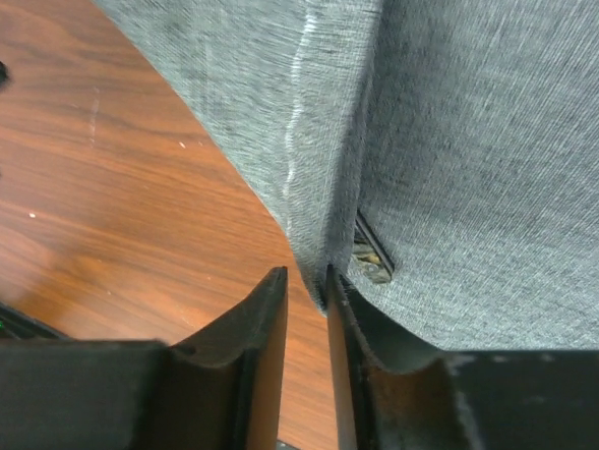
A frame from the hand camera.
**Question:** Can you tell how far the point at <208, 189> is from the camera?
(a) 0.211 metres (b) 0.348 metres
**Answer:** a

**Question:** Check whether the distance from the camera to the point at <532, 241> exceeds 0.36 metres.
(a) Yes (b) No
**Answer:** b

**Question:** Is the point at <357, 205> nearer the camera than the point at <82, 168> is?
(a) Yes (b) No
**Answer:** a

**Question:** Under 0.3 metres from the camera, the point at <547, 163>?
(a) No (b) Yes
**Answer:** b

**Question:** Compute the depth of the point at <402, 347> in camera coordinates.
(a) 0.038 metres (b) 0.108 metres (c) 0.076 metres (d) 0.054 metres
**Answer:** c

